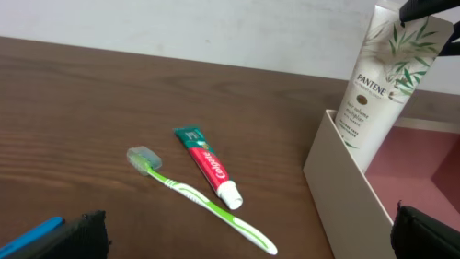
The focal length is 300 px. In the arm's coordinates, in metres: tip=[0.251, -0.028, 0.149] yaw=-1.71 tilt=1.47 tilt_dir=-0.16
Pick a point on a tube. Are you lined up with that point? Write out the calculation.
Tube: pixel (400, 49)
Where the gripper would land if lowered vertically: below the picture
Gap right in the picture ≈ 0.125 m
Gap up in the picture ≈ 0.174 m
Picture right, in the arm's axes = (cos(yaw), sin(yaw)) = (cos(-1.71), sin(-1.71)) = (-0.139, -0.990)
Picture up, in the arm's axes = (-sin(yaw), cos(yaw)) = (0.990, -0.139)
Move = gap right * picture right + gap up * picture up = 0.125 * (-0.139, -0.990) + 0.174 * (0.990, -0.139) = (0.155, -0.148) m
Goal = tip + move = (0.251, -0.028) + (0.155, -0.148) = (0.406, -0.176) m
Length of the move = sqrt(0.155^2 + (-0.148)^2) = 0.214 m
Lined up (within 0.02 m)? 0.214 >= 0.02, so no
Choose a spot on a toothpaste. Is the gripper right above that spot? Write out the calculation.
Toothpaste: pixel (189, 135)
Where the gripper would land if lowered vertically: below the picture
Gap right in the picture ≈ -0.039 m
Gap up in the picture ≈ 0.244 m
Picture right, in the arm's axes = (cos(yaw), sin(yaw)) = (cos(-1.71), sin(-1.71)) = (-0.139, -0.990)
Picture up, in the arm's axes = (-sin(yaw), cos(yaw)) = (0.990, -0.139)
Move = gap right * picture right + gap up * picture up = -0.039 * (-0.139, -0.990) + 0.244 * (0.990, -0.139) = (0.247, 0.005) m
Goal = tip + move = (0.251, -0.028) + (0.247, 0.005) = (0.498, -0.023) m
Length of the move = sqrt(0.247^2 + 0.005^2) = 0.247 m
Lined up (within 0.02 m)? 0.247 >= 0.02, so no
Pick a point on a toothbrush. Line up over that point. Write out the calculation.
Toothbrush: pixel (144, 159)
Where the gripper would land if lowered vertically: below the picture
Gap right in the picture ≈ -0.080 m
Gap up in the picture ≈ 0.188 m
Picture right, in the arm's axes = (cos(yaw), sin(yaw)) = (cos(-1.71), sin(-1.71)) = (-0.139, -0.990)
Picture up, in the arm's axes = (-sin(yaw), cos(yaw)) = (0.990, -0.139)
Move = gap right * picture right + gap up * picture up = -0.080 * (-0.139, -0.990) + 0.188 * (0.990, -0.139) = (0.197, 0.053) m
Goal = tip + move = (0.251, -0.028) + (0.197, 0.053) = (0.448, 0.025) m
Length of the move = sqrt(0.197^2 + 0.053^2) = 0.204 m
Lined up already (within 0.02 m)? 0.204 >= 0.02, so no
